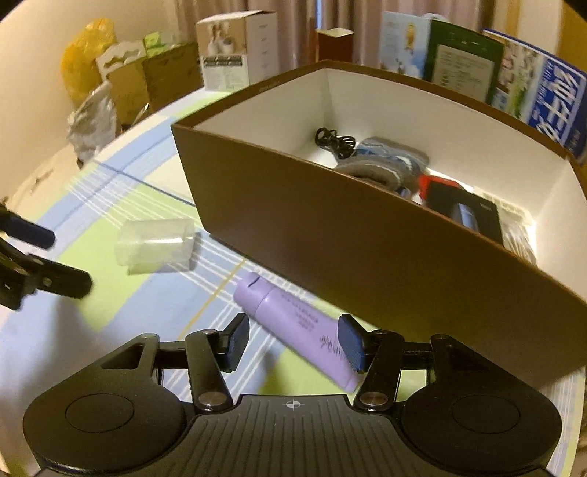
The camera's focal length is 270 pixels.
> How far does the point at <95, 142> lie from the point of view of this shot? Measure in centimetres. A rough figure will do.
87 cm
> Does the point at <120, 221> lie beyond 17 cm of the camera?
yep
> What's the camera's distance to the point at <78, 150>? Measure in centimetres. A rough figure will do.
84 cm
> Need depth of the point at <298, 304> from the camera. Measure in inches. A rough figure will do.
8 in
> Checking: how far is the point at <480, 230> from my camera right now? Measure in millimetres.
196 mm
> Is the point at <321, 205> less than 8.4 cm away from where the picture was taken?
nope
